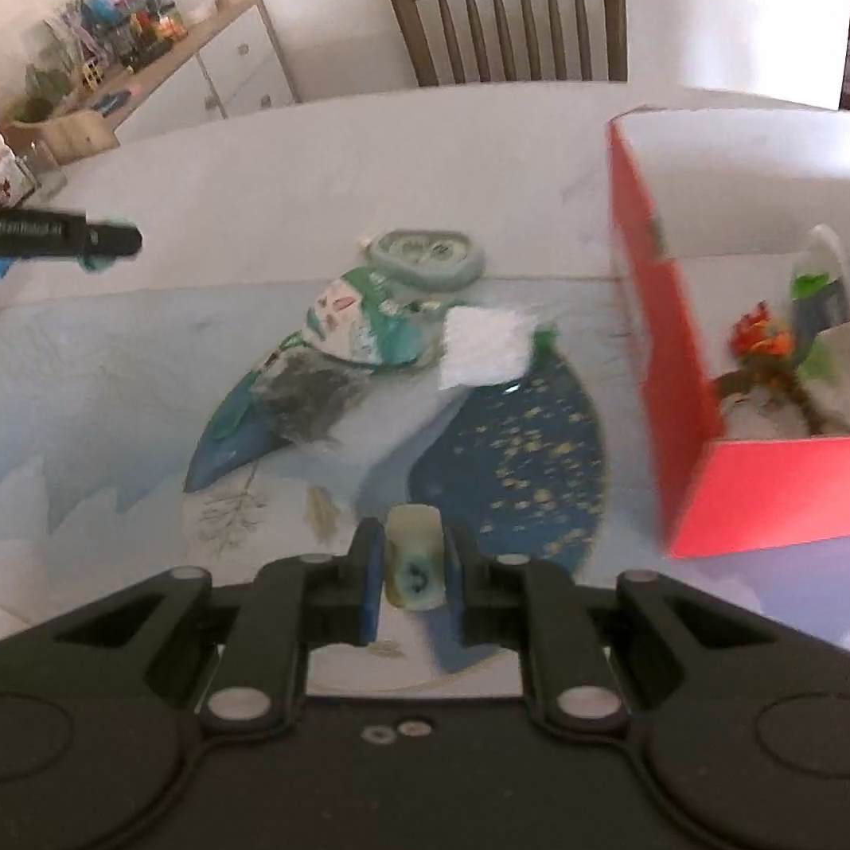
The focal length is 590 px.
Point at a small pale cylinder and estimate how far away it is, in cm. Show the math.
Position in the image: (414, 565)
Edge pixels: (414, 504), (416, 612)
Apparent span = sqrt((416 - 414)**2 + (612 - 504)**2) = 108 px
Real span ~ 2.6 cm
Depth = focal length * real span / apparent span = 590 * 2.6 / 108 = 14.2 cm
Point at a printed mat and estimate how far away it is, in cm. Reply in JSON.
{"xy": [111, 378], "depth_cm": 42.3}
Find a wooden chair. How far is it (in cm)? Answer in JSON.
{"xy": [509, 20], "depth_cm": 100.6}
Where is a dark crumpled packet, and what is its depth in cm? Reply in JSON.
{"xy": [310, 398], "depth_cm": 32.8}
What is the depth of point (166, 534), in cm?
32.6
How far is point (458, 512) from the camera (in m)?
0.30
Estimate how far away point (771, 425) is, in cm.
27.3
